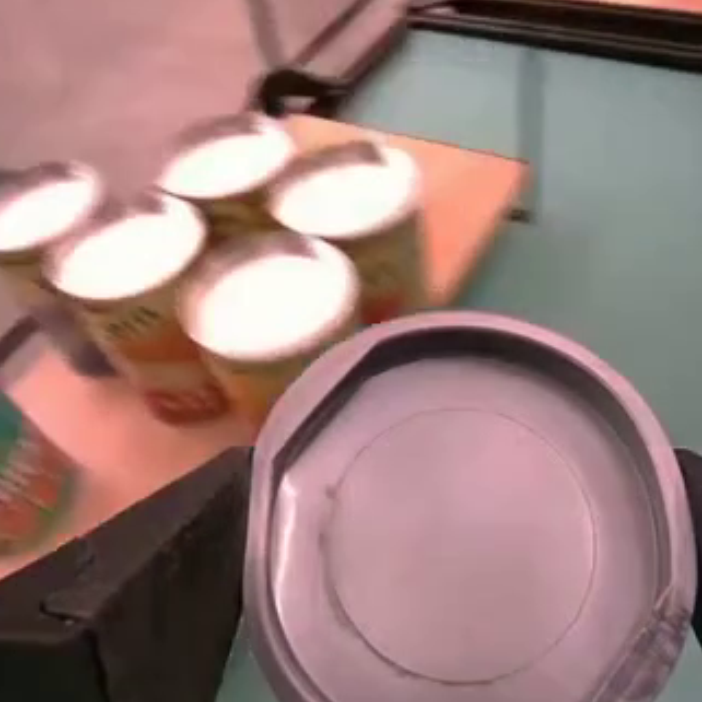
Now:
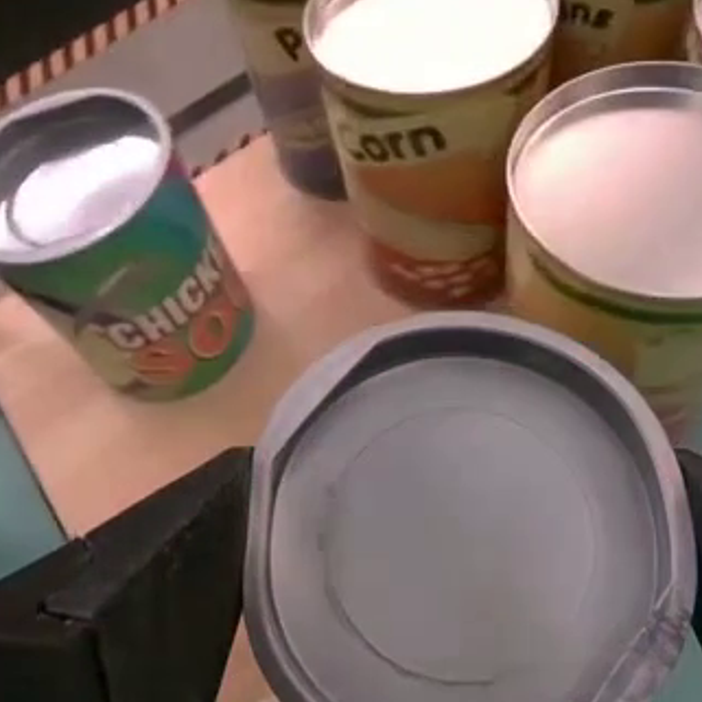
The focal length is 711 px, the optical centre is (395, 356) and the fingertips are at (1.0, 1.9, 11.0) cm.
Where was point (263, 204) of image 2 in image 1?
[62, 395]
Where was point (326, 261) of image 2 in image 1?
[119, 418]
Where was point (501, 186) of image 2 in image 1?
[185, 333]
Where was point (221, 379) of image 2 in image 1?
[60, 527]
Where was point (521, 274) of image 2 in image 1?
[229, 384]
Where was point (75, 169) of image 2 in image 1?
out of view
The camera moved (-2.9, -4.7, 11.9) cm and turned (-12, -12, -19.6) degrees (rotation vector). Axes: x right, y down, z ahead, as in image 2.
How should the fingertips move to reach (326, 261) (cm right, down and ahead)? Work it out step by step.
In image 1: (119, 418)
Lens distortion: small
Without the rotation = (119, 418) rotated by (12, 12, 19.6) degrees = (295, 204)
Parallax in y = 204 - 261 = -57 px
Pixels from centre = 204 - 356 = -152 px
Depth = (focal length * move down - pixels from centre * move ahead) / parallax = (711 * (-4.7) - (-152) * 11.9) / (-57) = (-3341.7 - (-1808.8)) / (-57) = -1532.9 / (-57) = 26.9 cm
Right of the camera = (x - centre x) * depth / focal length = (326 - 395) * 26.9 / 711 = -2.6 cm
Down from the camera = (y - centre y) * depth / focal length = (261 - 356) * 26.9 / 711 = -3.6 cm
Offset = (right, down, depth) - fingertips = (-2.6, -3.6, 26.9) - (1.0, 1.9, 11.0) = (-3.6, -5.5, 15.9) cm
Would closing now pinch that exact spot? no
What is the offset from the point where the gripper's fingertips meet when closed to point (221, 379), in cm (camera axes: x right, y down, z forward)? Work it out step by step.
In image 1: (60, 527)
Lens distortion: small
Without the rotation = (60, 527) rotated by (12, 12, 19.6) degrees = (219, 283)
Parallax in y = 283 - 379 = -96 px
Pixels from centre = 283 - 356 = -73 px
Depth = (focal length * move down - pixels from centre * move ahead) / parallax = (711 * (-4.7) - (-73) * 11.9) / (-96) = (-3341.7 - (-868.7)) / (-96) = -2473 / (-96) = 25.8 cm
Right of the camera = (x - centre x) * depth / focal length = (221 - 395) * 25.8 / 711 = -6.3 cm
Down from the camera = (y - centre y) * depth / focal length = (379 - 356) * 25.8 / 711 = 0.8 cm
Offset = (right, down, depth) - fingertips = (-6.3, 0.8, 25.8) - (1.0, 1.9, 11.0) = (-7.3, -1.1, 14.8) cm
Would closing now pinch that exact spot? no
